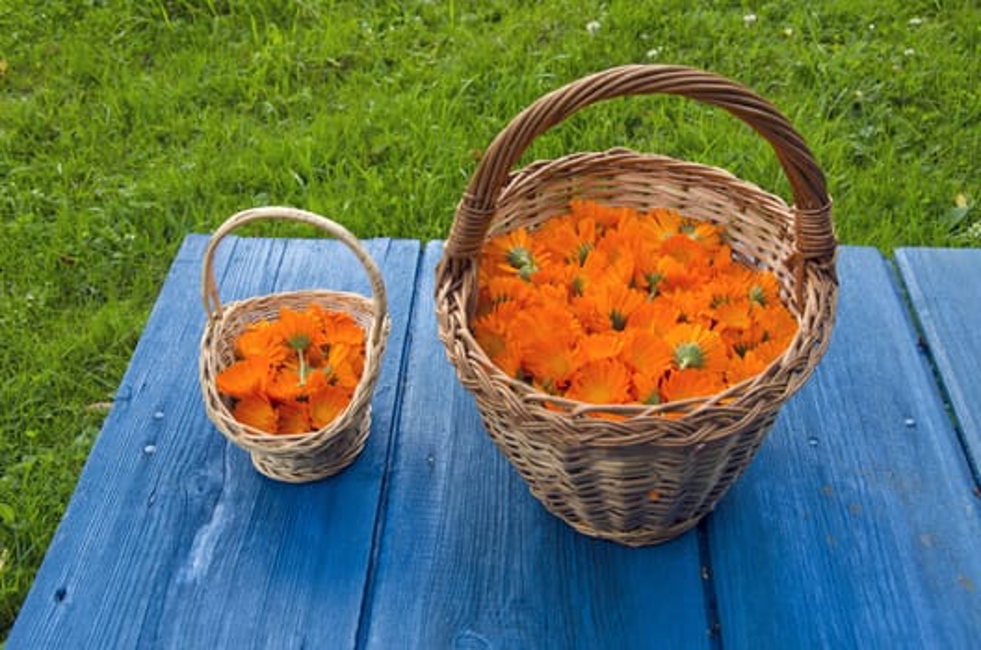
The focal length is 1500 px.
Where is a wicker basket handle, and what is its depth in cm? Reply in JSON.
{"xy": [647, 84], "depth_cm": 89.2}
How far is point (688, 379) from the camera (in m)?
0.94
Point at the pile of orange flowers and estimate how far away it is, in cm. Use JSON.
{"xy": [627, 309], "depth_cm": 99.2}
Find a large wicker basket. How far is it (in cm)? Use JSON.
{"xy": [664, 437], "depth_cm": 86.7}
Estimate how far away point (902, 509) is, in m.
1.01
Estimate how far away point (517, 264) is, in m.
1.05
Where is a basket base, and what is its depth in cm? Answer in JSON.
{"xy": [638, 533], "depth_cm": 97.9}
